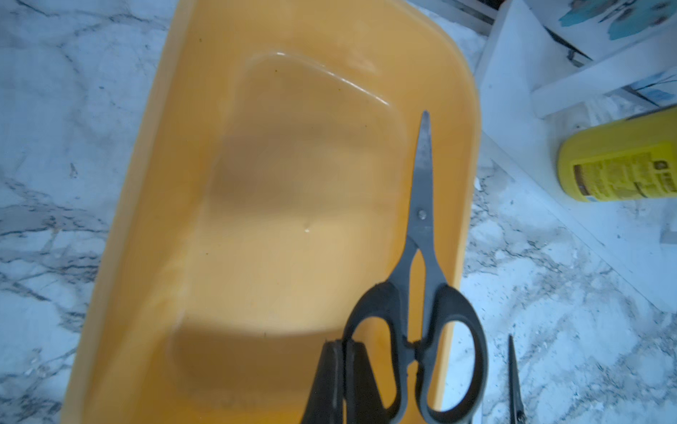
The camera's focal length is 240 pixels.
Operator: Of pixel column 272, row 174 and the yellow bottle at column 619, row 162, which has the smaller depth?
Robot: Pixel column 272, row 174
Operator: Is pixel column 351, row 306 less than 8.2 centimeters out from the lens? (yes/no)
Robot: No
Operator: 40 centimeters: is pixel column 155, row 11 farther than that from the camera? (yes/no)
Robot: No
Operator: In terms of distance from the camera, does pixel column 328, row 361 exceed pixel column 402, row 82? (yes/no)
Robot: No
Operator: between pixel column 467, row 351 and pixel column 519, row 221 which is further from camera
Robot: Pixel column 519, row 221
